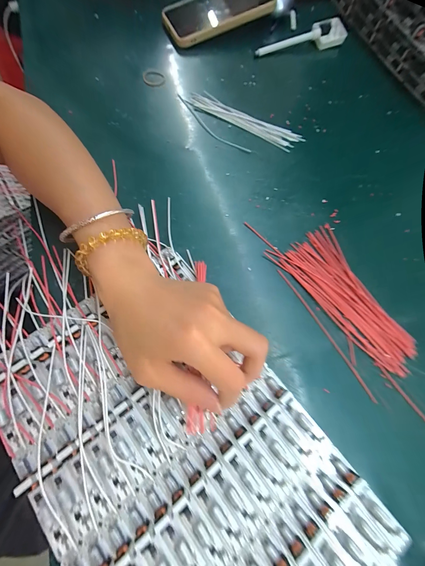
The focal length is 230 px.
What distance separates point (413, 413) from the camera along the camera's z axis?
0.647 ft

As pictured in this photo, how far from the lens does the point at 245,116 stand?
11.95 inches

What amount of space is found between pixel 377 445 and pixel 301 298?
132mm

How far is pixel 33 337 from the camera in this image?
202 mm

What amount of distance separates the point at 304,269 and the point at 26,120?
0.296m

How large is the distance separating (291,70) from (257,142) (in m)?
0.121

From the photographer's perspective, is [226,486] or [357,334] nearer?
[226,486]

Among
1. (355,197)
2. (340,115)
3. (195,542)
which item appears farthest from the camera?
(340,115)

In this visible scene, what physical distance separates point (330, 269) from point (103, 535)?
0.282m

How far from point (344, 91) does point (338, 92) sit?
0.011 meters

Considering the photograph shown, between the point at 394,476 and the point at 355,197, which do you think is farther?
the point at 355,197

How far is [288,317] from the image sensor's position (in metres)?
0.223

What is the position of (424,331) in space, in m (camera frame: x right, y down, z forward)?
(0.204, 0.047, 0.224)

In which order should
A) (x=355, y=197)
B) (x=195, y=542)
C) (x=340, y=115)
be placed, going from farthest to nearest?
(x=340, y=115)
(x=355, y=197)
(x=195, y=542)

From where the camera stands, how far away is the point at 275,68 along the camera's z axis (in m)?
0.308

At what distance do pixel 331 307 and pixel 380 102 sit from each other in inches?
12.21

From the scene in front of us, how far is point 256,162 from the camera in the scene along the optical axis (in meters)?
0.279

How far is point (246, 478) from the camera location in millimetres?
171

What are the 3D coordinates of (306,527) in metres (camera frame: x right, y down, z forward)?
(0.066, 0.171, 0.163)

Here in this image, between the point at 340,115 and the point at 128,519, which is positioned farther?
the point at 340,115

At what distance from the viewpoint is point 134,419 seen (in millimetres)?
186

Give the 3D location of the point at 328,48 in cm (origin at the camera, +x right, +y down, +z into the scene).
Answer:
(16.6, -33.5, 33.2)

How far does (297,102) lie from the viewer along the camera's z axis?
30.2cm
